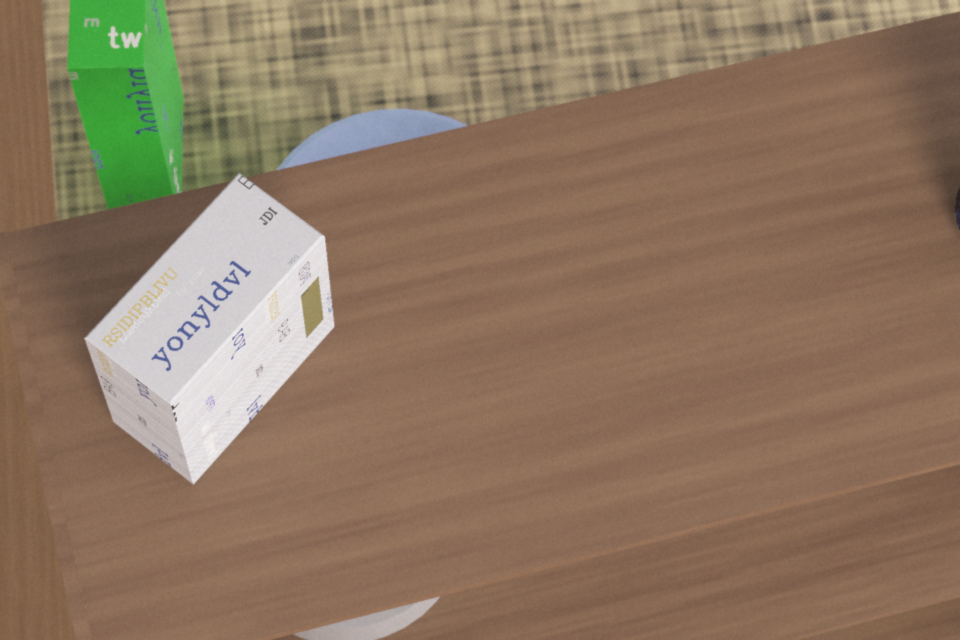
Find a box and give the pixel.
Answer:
(214, 327)

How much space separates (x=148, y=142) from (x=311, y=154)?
124 mm

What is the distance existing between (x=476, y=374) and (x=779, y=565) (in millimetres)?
244

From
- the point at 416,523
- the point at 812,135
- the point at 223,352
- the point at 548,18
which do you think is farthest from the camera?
the point at 548,18

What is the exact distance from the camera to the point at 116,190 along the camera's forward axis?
1.341 metres

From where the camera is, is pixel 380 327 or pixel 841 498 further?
pixel 841 498

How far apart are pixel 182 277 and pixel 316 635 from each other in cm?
27.8

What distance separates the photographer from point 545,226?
3.081ft

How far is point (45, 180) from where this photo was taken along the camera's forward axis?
220.7 cm

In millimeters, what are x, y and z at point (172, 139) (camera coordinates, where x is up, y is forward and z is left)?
(98, 1352, 168)

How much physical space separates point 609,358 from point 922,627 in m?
0.446

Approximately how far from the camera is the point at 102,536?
34.98 inches

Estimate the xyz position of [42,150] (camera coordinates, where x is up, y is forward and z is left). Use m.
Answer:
(0.152, 2.219, 0.392)

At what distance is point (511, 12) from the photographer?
144.7cm

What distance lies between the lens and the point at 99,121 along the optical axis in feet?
4.160

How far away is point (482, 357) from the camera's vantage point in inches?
36.12

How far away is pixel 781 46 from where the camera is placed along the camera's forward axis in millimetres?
1440

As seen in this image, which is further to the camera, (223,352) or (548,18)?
(548,18)
